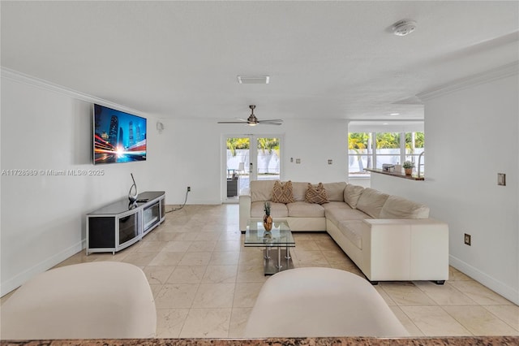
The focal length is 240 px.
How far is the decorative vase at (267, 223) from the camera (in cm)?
310.5
